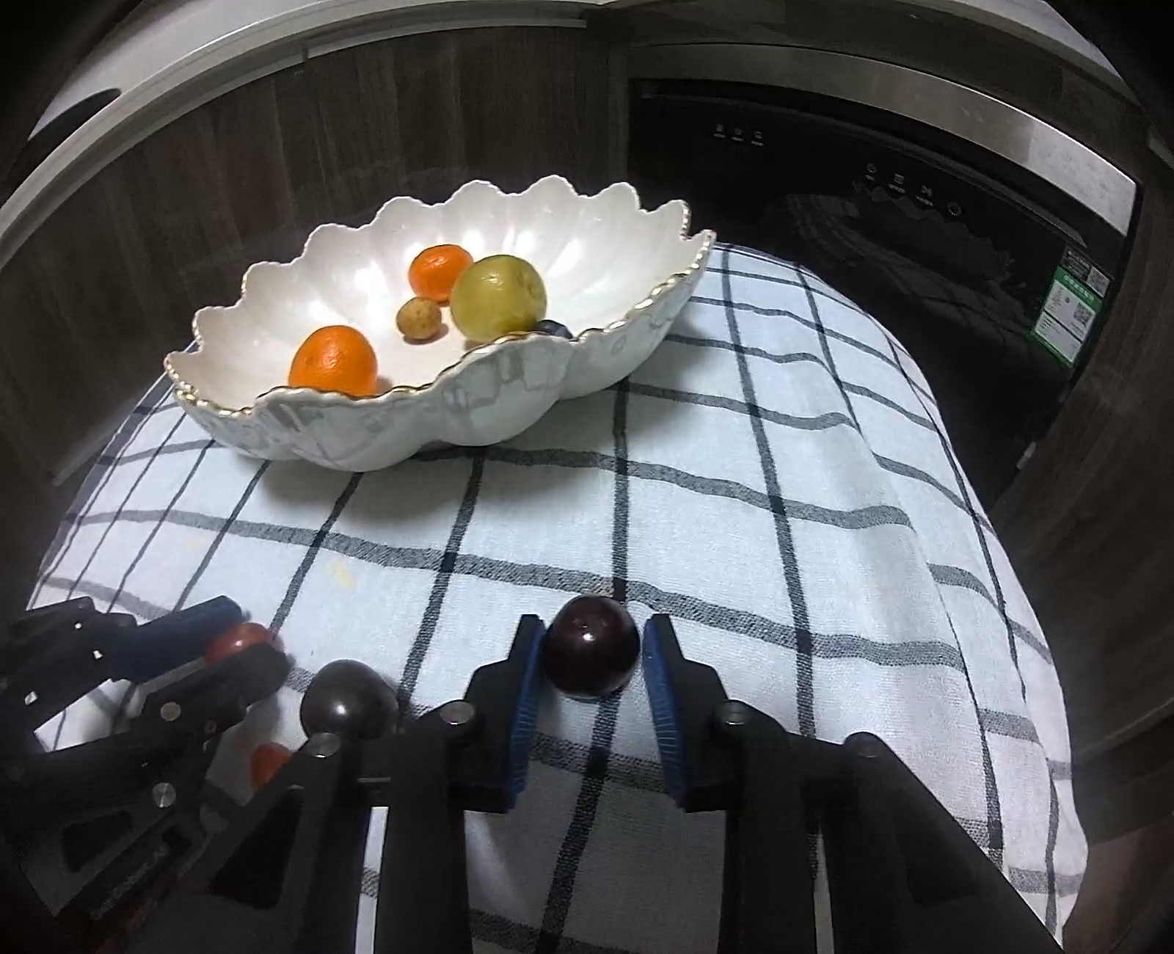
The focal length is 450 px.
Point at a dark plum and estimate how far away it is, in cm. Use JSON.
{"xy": [591, 654], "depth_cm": 10.7}
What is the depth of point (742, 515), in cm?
15.5
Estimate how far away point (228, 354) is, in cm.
18.1
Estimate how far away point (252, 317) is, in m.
0.21
